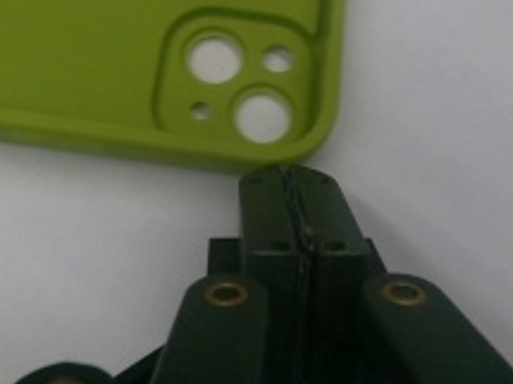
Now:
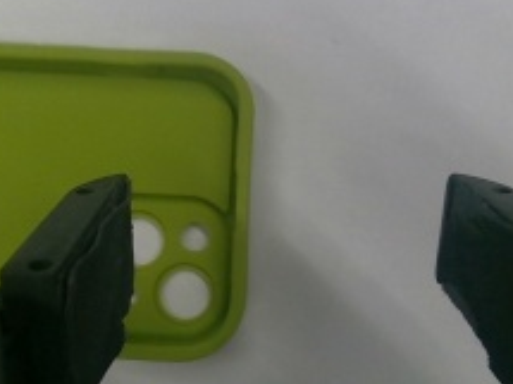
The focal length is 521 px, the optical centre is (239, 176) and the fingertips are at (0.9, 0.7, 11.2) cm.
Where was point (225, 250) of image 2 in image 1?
[312, 74]
